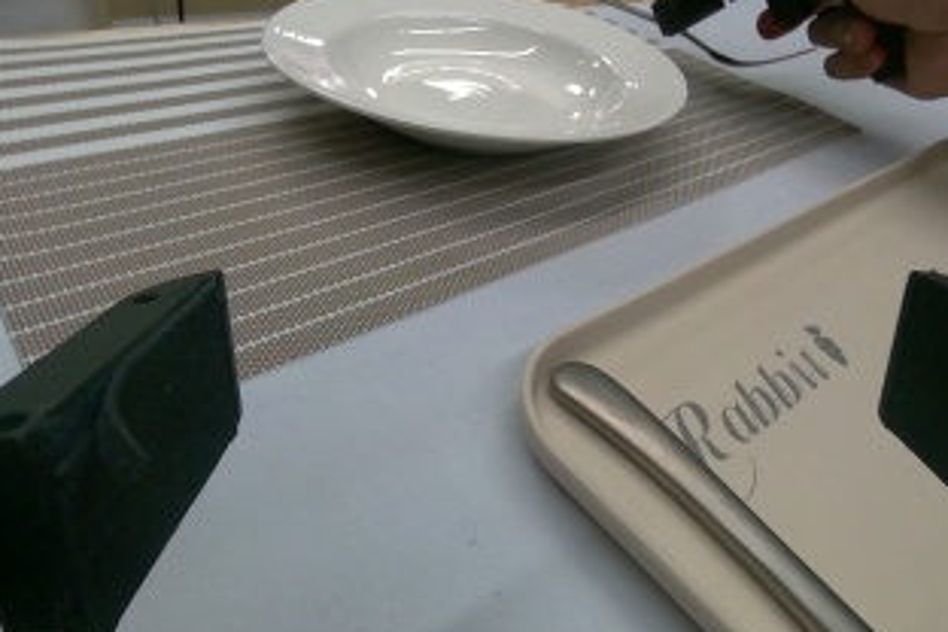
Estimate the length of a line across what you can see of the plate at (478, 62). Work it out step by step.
True size ≈ 20.3 cm
Opposite edges: (261, 42), (683, 95)
Apparent size = √((683 − 261)² + (95 − 42)²) = 425 px
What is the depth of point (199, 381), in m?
0.081
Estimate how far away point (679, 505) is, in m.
0.171
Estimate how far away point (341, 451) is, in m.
0.176
